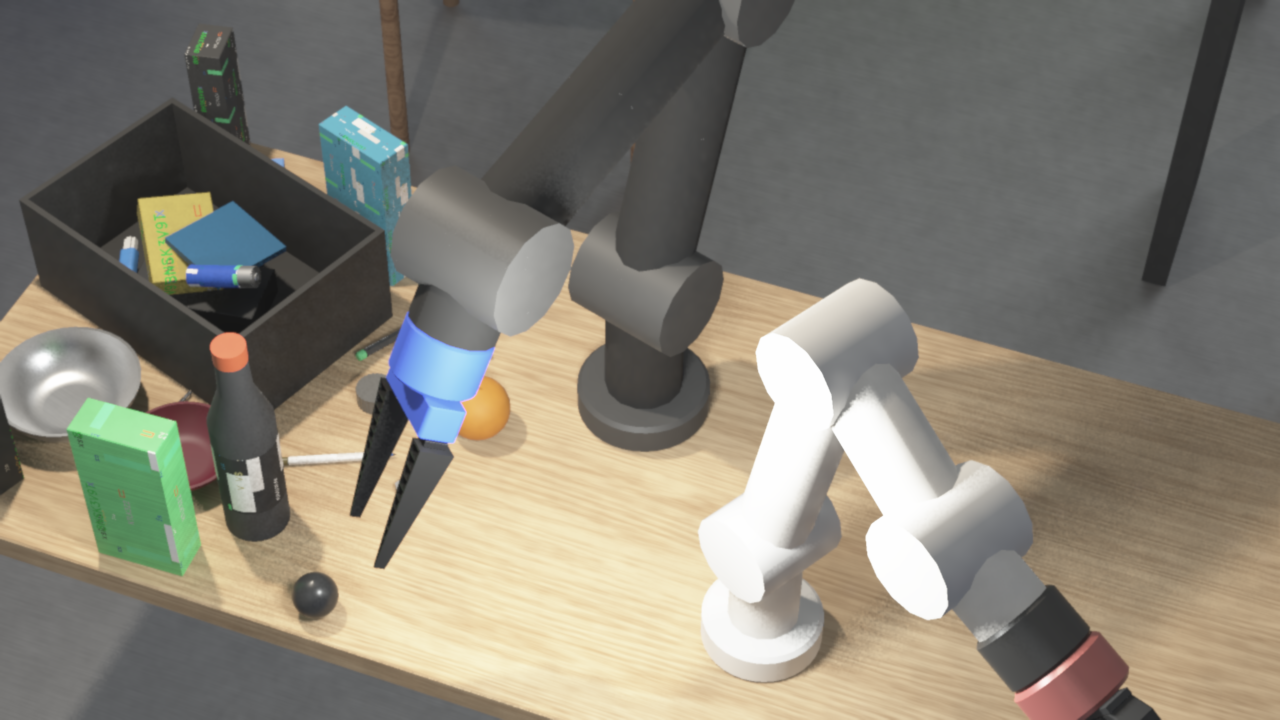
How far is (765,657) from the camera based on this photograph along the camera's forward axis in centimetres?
195.8

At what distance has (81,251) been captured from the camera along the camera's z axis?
2.183 m

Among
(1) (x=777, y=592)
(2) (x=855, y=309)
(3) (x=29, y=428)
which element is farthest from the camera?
(3) (x=29, y=428)

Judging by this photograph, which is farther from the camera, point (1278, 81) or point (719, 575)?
point (1278, 81)

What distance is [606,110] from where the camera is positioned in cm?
179.9

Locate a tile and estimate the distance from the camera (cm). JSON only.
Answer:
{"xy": [225, 240], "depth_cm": 222.2}

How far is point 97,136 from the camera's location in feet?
11.804

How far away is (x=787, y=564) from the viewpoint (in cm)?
187.7

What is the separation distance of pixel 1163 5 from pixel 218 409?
236.0cm

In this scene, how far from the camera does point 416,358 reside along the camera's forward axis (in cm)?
177.7

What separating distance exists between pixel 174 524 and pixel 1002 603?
774 mm

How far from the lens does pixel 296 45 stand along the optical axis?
3.757 m

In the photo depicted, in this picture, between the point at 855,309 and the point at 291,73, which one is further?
the point at 291,73

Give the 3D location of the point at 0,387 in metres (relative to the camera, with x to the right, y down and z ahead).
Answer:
(-0.609, 0.026, 2.162)

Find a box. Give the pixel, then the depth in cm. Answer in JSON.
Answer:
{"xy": [135, 486], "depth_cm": 197.1}

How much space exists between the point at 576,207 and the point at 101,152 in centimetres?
67.8

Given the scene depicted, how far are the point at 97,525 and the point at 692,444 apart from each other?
1.825ft

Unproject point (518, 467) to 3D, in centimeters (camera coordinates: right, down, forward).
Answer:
(-11.5, 10.2, 214.5)

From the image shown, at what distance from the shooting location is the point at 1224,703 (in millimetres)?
1974
